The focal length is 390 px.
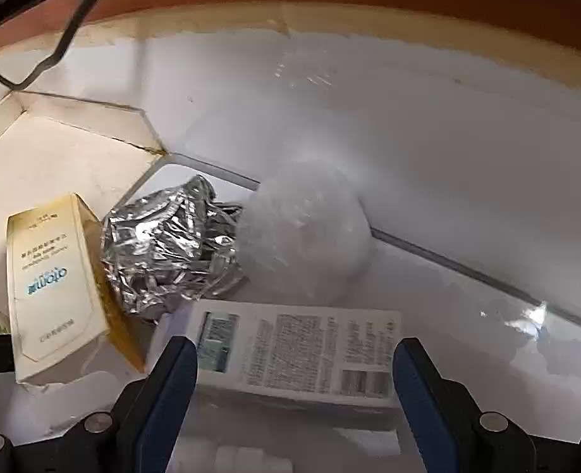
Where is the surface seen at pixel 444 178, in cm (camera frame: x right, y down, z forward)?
(6.7, -2.5, 15.9)

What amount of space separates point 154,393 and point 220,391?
0.230 ft

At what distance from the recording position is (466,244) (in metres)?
0.179

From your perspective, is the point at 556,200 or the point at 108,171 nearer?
the point at 556,200

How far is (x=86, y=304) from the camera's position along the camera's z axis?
17.5 centimetres

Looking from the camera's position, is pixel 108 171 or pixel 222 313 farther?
pixel 108 171

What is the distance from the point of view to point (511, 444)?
0.062 meters

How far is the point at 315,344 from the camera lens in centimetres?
14.9

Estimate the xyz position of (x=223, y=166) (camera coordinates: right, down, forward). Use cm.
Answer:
(-4.7, -4.9, 26.8)

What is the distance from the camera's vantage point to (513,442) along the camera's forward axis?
0.204 feet

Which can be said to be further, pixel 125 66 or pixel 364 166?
pixel 125 66

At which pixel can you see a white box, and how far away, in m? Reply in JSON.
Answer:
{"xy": [296, 355], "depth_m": 0.149}

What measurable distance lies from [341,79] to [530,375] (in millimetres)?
160

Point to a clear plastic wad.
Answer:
(309, 228)

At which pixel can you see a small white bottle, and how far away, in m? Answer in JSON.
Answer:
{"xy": [227, 469], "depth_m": 0.146}

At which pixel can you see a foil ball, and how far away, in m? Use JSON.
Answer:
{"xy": [170, 254], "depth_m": 0.191}

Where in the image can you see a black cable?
(75, 26)

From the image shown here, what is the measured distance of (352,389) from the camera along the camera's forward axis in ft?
0.446

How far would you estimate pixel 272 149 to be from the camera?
0.219 meters

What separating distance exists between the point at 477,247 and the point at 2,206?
18.16 inches

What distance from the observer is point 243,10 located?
0.147 m

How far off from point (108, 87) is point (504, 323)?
1.068 feet
